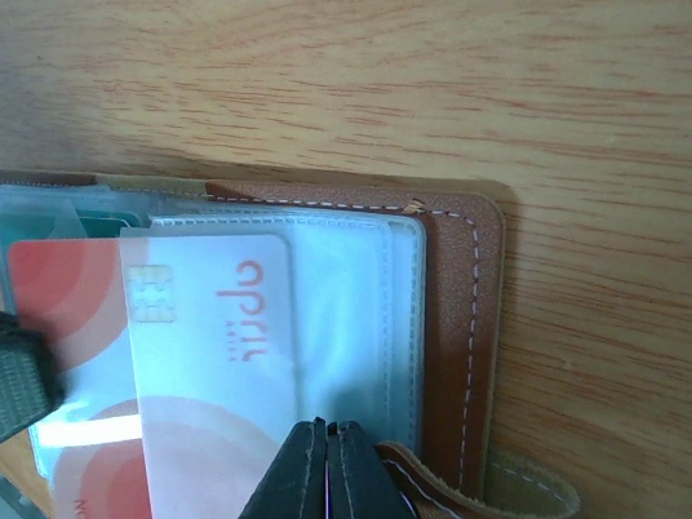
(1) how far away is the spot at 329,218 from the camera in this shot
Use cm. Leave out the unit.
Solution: 8.6
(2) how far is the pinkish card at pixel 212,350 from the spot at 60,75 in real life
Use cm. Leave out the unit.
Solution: 9.0
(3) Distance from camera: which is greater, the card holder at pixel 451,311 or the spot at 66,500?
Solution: spot at 66,500
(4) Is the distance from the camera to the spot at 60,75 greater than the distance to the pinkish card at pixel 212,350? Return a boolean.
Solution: True
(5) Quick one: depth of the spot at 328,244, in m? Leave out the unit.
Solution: 0.086
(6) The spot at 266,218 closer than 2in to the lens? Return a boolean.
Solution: False
